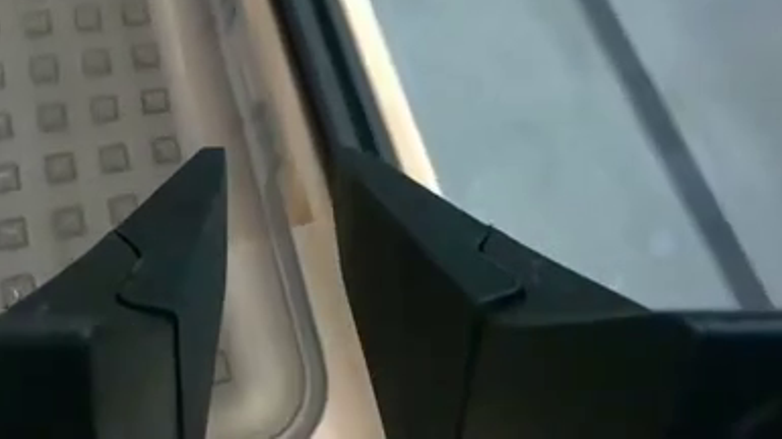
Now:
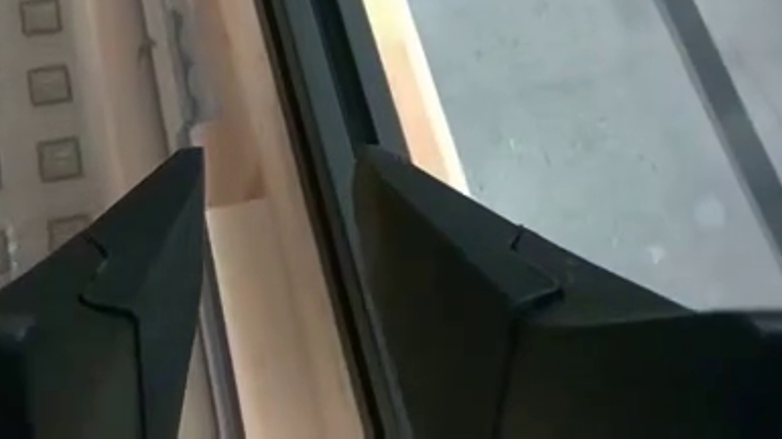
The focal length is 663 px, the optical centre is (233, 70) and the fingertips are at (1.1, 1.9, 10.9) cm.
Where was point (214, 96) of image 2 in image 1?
[281, 153]
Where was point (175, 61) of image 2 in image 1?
[260, 133]
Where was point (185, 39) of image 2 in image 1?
[266, 117]
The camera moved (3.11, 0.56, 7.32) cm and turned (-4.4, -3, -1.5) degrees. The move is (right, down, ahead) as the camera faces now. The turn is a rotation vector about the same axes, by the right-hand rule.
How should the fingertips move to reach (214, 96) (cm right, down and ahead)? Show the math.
Same point in image 1: (281, 153)
Lens distortion: small
Corrected for the turn = (281, 153) rotated by (4.4, 3, 1.5) degrees = (314, 104)
Shift in x = 314 − 214 = 100 px
Pixels from centre = 314 − 233 = 81 px
Depth = (focal length × move right − pixels from centre × move ahead) / shift = (663 × 3.11 − 81 × 7.32) / 100 = (2061.93 − 592.92) / 100 = 1469.01 / 100 = 14.7 cm
Right of the camera = (x − centre x) × depth / focal length = (214 − 233) × 14.7 / 663 = -0.4 cm
Down from the camera = (y − centre y) × depth / focal length = (96 − 70) × 14.7 / 663 = 0.6 cm
From the fingertips = (right, down, depth) − fingertips = (-0.4, 0.6, 14.7) − (1.1, 1.9, 10.9) = (-1.5, -1.3, 3.8) cm
Is that point where the fingertips would close? no
